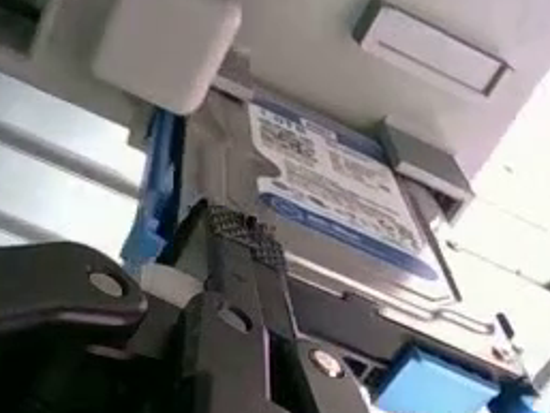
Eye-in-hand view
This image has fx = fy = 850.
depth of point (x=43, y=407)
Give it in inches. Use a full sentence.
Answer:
The z-distance from the camera to point (x=43, y=407) is 4.0 in.
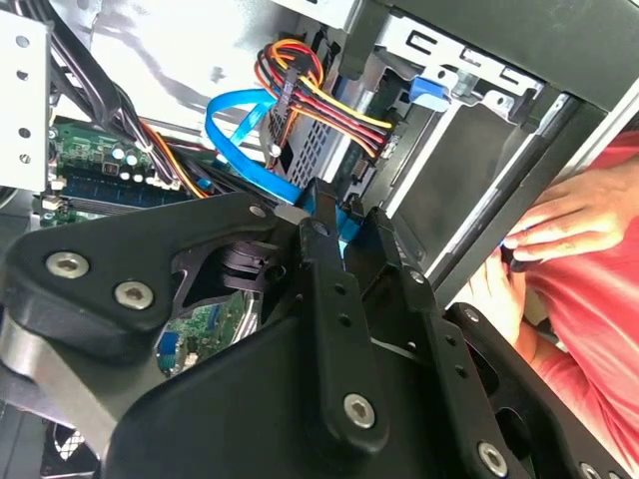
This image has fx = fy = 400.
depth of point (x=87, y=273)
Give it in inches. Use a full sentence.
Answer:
The z-distance from the camera to point (x=87, y=273) is 2.6 in.
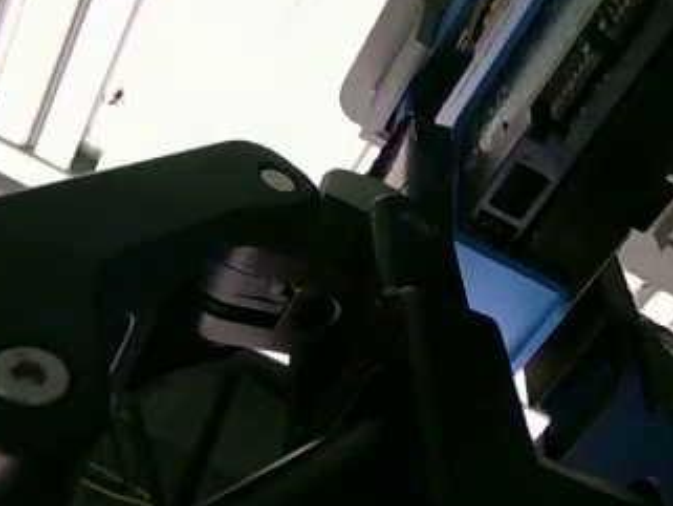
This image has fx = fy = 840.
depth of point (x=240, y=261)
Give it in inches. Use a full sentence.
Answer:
The z-distance from the camera to point (x=240, y=261) is 4.1 in.
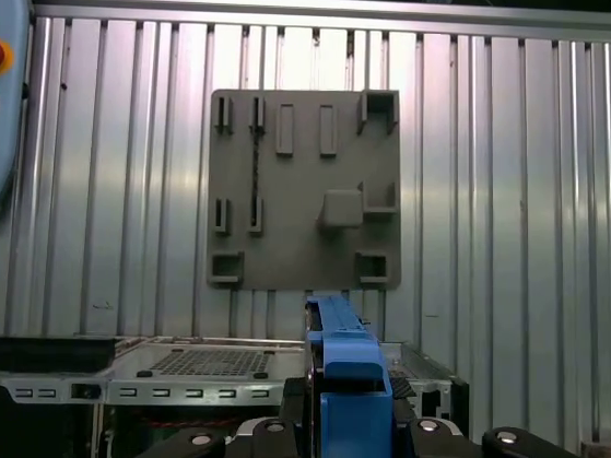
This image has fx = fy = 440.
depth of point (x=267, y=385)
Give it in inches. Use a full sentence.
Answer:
The z-distance from the camera to point (x=267, y=385) is 11.5 in.
